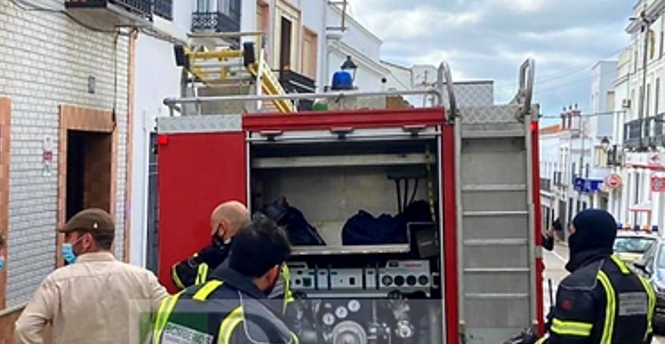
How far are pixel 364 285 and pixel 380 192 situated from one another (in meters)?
1.08

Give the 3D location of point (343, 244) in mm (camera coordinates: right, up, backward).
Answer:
(75, -520, -7175)

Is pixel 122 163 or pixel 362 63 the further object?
pixel 362 63

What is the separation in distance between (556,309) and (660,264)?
11.7 meters

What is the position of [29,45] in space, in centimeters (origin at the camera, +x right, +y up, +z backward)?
(-252, 105, -822)

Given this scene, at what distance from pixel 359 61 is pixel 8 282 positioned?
72.7ft

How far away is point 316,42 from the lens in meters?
22.7

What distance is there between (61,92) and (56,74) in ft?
0.69

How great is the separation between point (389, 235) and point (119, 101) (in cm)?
448

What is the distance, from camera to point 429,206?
727 cm

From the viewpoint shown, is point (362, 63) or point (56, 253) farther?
point (362, 63)

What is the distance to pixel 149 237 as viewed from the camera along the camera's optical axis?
38.3ft

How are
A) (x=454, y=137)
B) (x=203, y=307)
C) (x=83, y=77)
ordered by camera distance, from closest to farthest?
(x=203, y=307) → (x=454, y=137) → (x=83, y=77)

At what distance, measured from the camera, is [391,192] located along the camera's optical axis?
25.4 ft

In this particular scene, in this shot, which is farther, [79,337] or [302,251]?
[302,251]

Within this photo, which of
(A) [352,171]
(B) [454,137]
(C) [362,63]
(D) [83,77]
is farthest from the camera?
(C) [362,63]

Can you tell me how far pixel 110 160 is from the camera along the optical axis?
404 inches

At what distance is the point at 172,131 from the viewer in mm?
6493

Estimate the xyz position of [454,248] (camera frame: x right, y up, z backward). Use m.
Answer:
(0.74, -0.47, -6.17)

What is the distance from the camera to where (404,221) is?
718cm

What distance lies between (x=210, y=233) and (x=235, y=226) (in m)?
0.56

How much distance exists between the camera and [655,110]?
37.7 metres

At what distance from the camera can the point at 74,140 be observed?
1009cm
